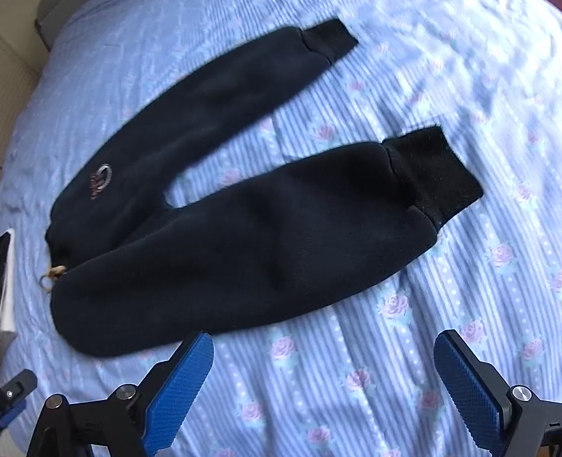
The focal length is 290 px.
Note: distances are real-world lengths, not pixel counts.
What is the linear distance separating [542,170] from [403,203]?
0.567ft

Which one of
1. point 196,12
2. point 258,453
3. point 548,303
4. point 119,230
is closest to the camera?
point 548,303

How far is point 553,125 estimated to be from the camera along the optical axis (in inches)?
8.33

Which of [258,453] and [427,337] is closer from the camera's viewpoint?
[427,337]

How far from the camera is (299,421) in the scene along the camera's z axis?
0.231 m

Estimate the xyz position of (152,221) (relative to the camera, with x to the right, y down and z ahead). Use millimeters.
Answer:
(-151, -9, 318)

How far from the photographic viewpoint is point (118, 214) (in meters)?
0.327

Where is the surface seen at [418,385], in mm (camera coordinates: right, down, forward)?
(115, 135, 203)

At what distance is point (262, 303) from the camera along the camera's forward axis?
25.5cm

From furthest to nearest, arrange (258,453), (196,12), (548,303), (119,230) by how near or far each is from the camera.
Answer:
(196,12), (119,230), (258,453), (548,303)

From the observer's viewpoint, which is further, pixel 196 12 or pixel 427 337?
pixel 196 12

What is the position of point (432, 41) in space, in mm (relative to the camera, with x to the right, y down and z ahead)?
(189, -255, 289)

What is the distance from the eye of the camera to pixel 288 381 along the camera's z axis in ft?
0.791

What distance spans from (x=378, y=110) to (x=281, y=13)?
0.890 feet

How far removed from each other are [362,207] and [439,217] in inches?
2.70

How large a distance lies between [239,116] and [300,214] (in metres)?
0.154

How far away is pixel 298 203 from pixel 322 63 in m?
0.189

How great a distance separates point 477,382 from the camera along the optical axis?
0.204 feet

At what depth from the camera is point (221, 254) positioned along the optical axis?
269 mm

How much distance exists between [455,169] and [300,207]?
0.495 ft

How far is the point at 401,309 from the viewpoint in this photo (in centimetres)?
22.6

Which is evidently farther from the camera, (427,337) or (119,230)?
(119,230)

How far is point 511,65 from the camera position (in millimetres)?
248
